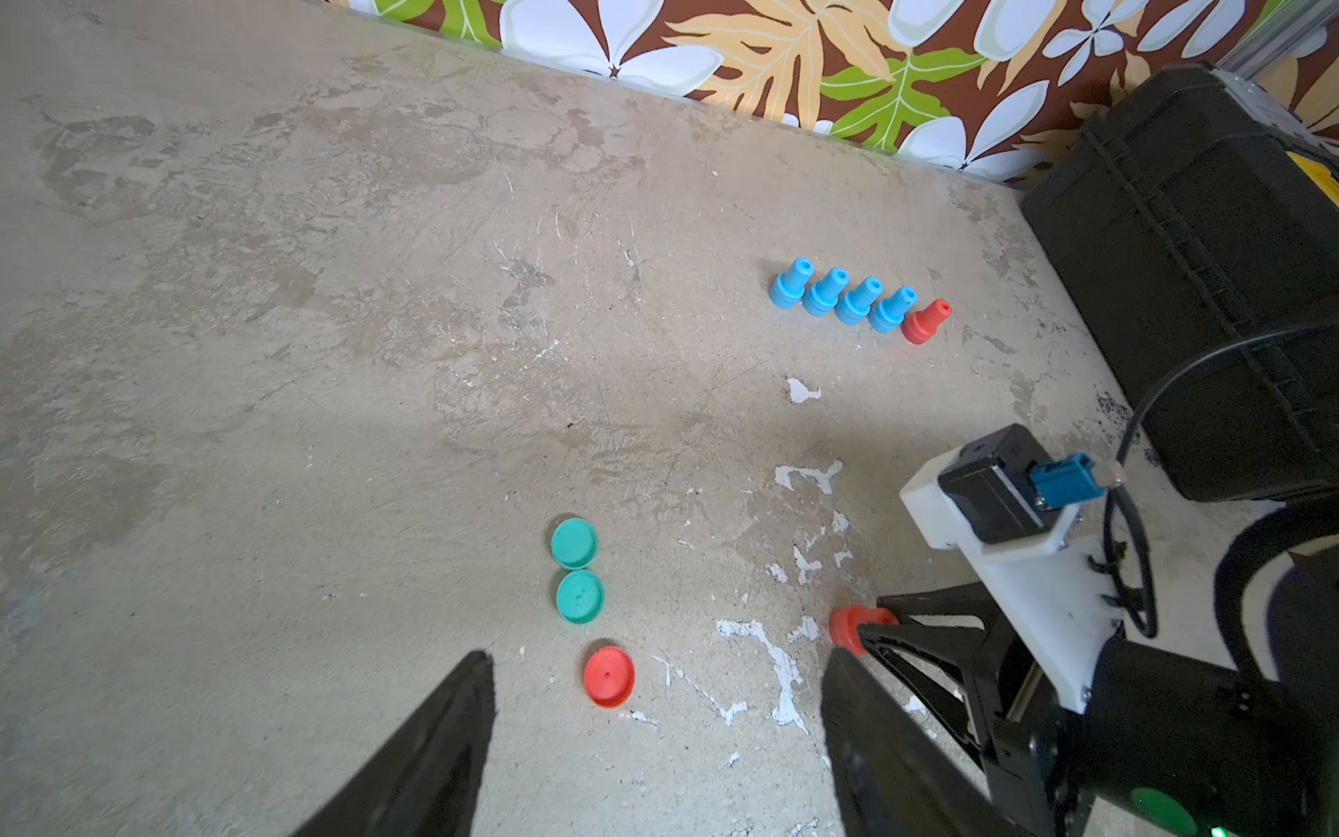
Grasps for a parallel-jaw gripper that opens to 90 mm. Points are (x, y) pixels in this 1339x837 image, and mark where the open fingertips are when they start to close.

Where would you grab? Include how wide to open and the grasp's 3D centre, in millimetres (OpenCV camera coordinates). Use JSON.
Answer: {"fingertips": [[775, 260], [796, 327]], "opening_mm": 67, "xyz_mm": [104, -95, 401]}

